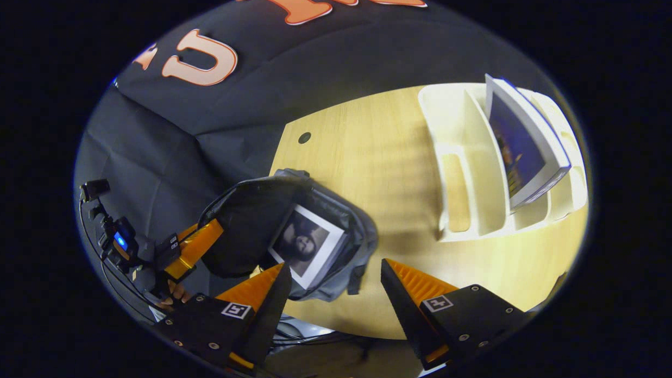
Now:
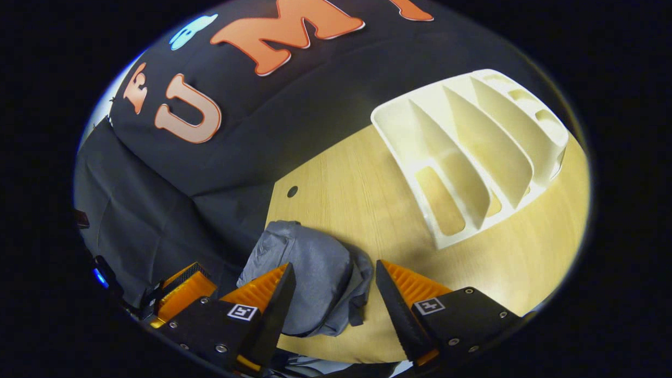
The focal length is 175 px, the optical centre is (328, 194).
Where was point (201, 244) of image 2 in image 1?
[201, 186]
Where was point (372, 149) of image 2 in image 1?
[400, 114]
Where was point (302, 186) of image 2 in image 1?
[316, 133]
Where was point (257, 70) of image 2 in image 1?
[287, 20]
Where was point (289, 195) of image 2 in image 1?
[300, 141]
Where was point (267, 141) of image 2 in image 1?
[286, 85]
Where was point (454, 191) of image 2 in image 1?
[471, 189]
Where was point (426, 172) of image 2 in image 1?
[452, 159]
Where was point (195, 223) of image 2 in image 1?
[197, 165]
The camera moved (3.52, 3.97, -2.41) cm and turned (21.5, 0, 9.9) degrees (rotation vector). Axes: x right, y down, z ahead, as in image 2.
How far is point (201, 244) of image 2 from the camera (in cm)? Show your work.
Match in image 1: (201, 186)
Lens distortion: too large to triangulate
Estimated depth ≈ 70.8 cm
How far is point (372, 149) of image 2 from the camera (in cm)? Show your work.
Match in image 1: (400, 114)
Lens distortion: too large to triangulate
Estimated depth ≈ 50.9 cm
